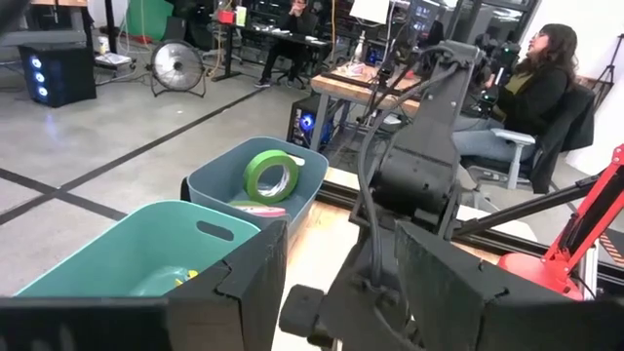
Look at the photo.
Prompt: Which is closest to the camera between pixel column 529, row 103 and pixel column 348, row 116?
Response: pixel column 529, row 103

Prompt: Please compute the straight-line distance between pixel column 478, row 327 and pixel column 220, row 56. Measure in m. Leave out the unit.
Response: 5.1

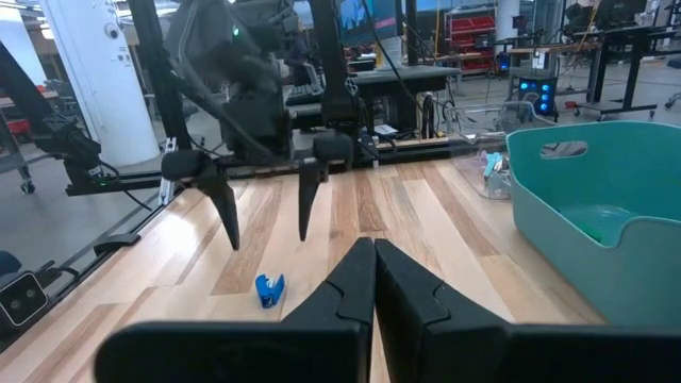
Prompt: Which is closest to the camera between pixel column 148, row 313 and pixel column 567, row 66?
Response: pixel column 148, row 313

Prompt: Please compute the straight-line distance between pixel column 147, row 154 and pixel column 567, row 66. Measure in m. Leave out the unit.
Response: 4.7

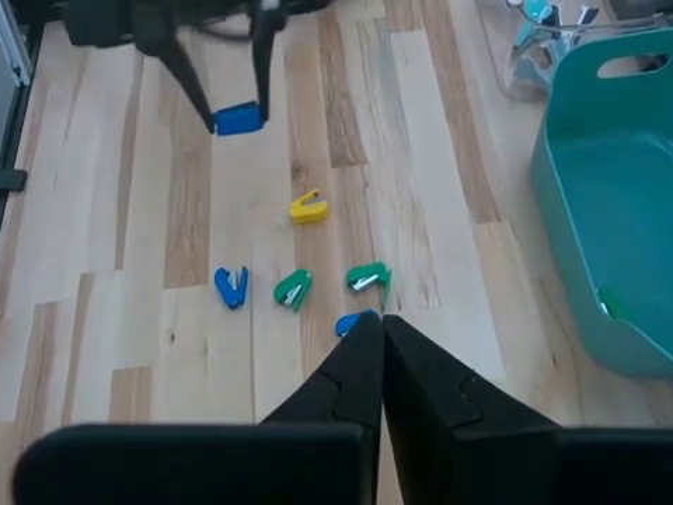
Prompt: Please compute the straight-line distance between pixel column 560, row 321 and pixel column 310, row 126. Measure in m. Leave out the unit.
Response: 0.3

